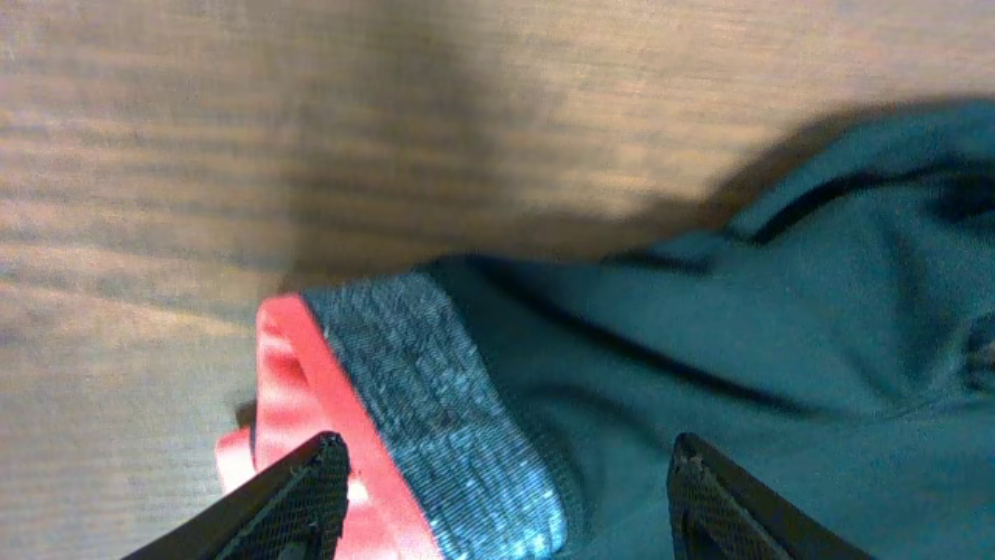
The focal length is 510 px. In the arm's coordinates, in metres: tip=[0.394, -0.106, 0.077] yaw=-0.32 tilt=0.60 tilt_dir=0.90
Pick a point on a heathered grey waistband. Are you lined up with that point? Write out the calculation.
Heathered grey waistband: at (460, 450)
Spot straight below the gripper: (460, 422)
Offset right in the image: about 0.000 m
Offset up in the image: about -0.006 m
Image right, in the arm's axes = (cos(yaw), sin(yaw)) = (cos(-0.32), sin(-0.32)) = (0.949, -0.315)
Image up, in the arm's axes = (-sin(yaw), cos(yaw)) = (0.315, 0.949)
Move = offset right * image right + offset up * image up = 0.000 * (0.949, -0.315) + (-0.006) * (0.315, 0.949) = (-0.002, -0.006) m
Goal = tip + move = (0.394, -0.106) + (-0.002, -0.006) = (0.392, -0.112) m
Distance to move = sqrt((-0.002)^2 + (-0.006)^2) = 0.006 m
Lined up (within 0.02 m)? 0.006 < 0.02, so yes
